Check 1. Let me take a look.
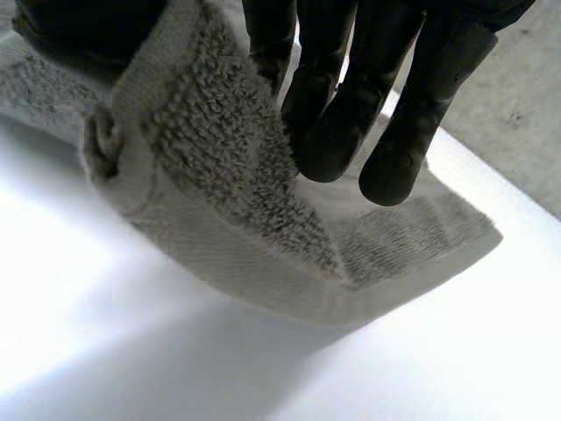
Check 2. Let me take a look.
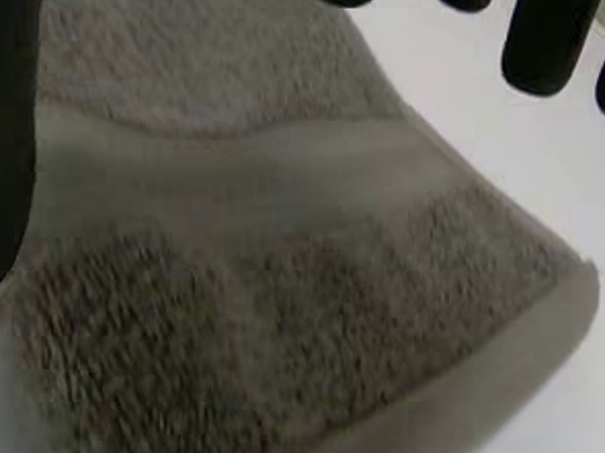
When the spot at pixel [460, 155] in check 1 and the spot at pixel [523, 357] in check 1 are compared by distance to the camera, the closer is the spot at pixel [523, 357] in check 1.
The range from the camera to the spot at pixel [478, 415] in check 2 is 31.7 centimeters.
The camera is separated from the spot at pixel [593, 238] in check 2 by 42.4 centimeters.
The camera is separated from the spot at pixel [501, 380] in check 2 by 33.2 centimeters.
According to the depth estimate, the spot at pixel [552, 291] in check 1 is 37.5 centimeters from the camera.
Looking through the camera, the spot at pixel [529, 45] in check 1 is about 48.7 centimeters away.
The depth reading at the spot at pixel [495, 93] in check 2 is 47.0 centimeters.
